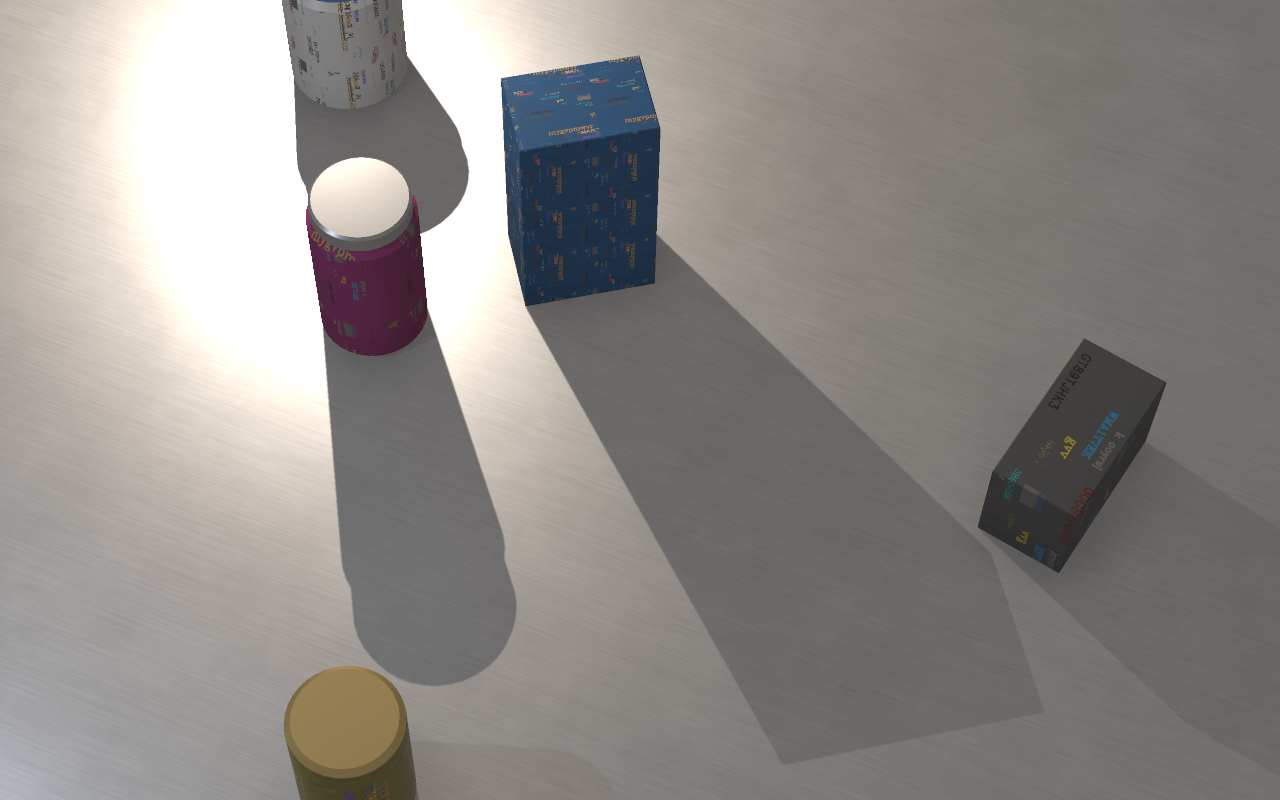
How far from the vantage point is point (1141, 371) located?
1.726 metres

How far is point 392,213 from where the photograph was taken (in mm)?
1705

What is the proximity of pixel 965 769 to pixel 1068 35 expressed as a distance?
0.623 metres

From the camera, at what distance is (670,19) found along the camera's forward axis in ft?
6.500

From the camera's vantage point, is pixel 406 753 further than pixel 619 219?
No

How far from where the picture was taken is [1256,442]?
1.790 metres

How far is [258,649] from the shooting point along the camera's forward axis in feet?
5.555

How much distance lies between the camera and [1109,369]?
172.7cm

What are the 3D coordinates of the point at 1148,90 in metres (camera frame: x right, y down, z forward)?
(0.386, -0.235, 1.952)

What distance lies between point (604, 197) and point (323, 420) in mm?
251

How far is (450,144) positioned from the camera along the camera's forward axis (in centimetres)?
191.4

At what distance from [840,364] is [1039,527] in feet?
0.659

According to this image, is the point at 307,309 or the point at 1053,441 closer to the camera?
the point at 1053,441

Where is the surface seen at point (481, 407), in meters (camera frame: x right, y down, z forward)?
(-0.111, 0.005, 1.794)

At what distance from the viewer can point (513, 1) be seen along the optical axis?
1988 mm

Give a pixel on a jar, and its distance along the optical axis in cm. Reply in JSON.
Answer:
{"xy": [367, 256], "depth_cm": 170.8}

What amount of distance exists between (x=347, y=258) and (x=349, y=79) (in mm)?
234

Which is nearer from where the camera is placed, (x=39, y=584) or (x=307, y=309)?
(x=39, y=584)
